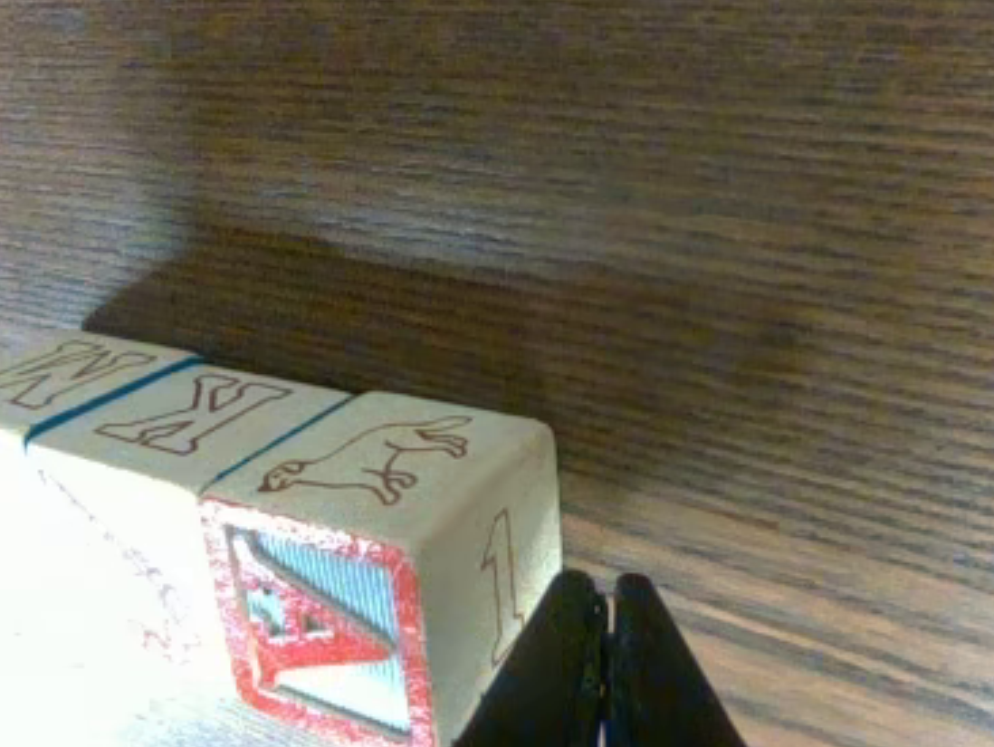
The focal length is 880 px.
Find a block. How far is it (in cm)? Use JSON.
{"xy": [384, 544], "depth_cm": 8.7}
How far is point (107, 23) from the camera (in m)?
0.125
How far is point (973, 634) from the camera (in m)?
0.097
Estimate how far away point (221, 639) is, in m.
0.101
